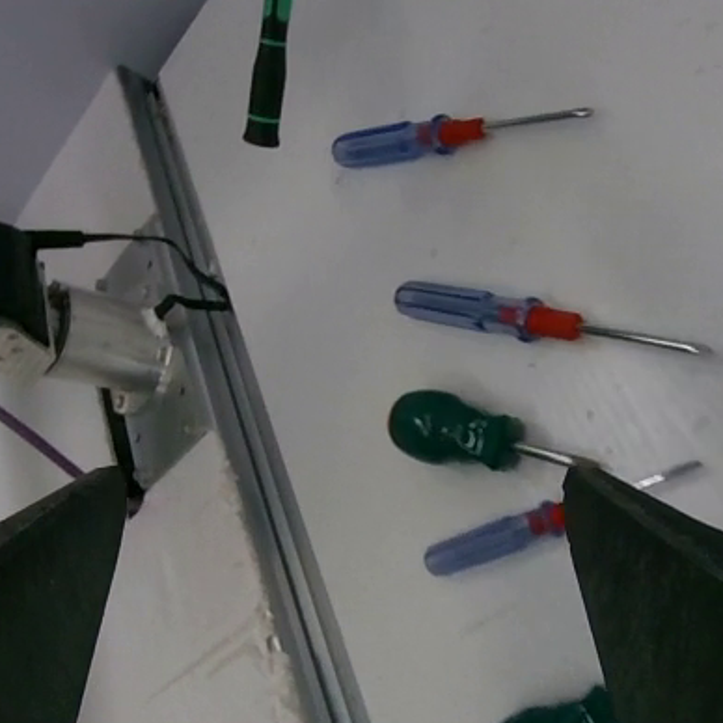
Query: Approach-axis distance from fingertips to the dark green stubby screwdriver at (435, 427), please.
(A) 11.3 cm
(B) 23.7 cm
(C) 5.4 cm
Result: (A)
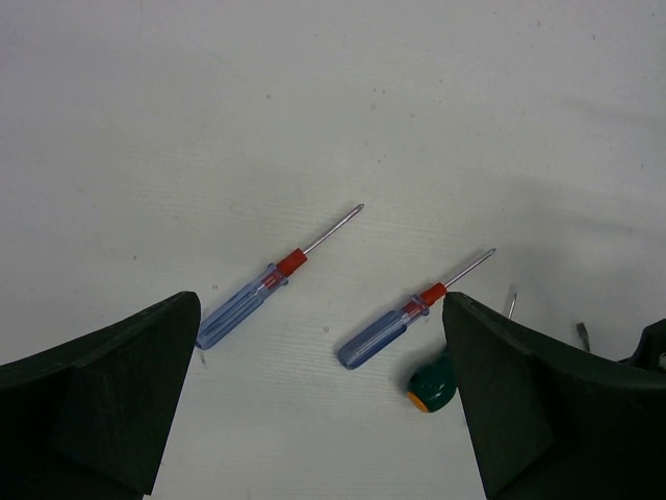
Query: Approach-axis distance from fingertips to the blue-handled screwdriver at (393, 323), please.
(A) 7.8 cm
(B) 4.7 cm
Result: (A)
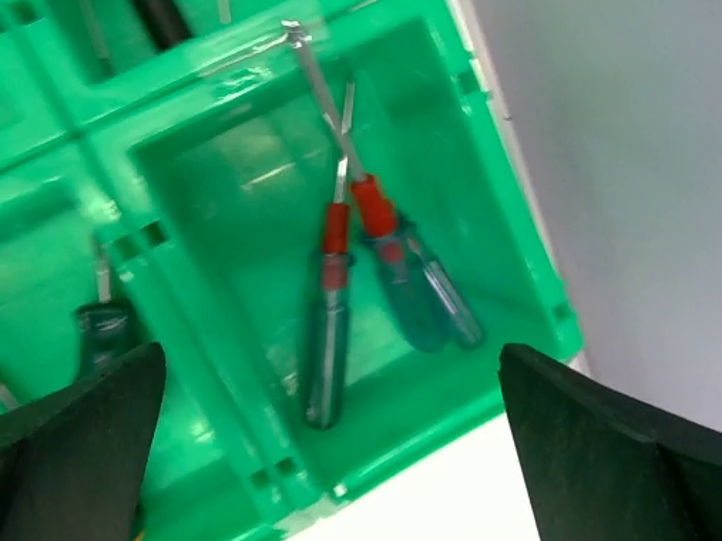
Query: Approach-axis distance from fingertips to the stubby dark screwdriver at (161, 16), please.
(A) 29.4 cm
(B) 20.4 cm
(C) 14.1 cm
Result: (C)
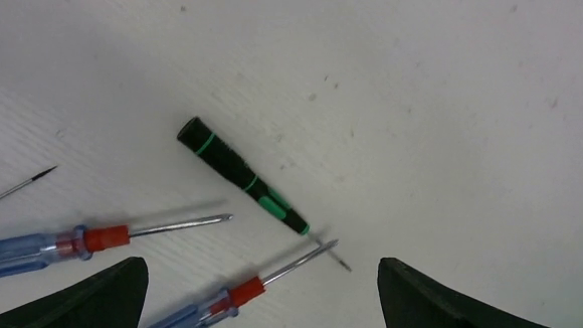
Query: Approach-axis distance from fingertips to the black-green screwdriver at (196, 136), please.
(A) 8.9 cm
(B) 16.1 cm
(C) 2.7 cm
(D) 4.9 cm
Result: (A)
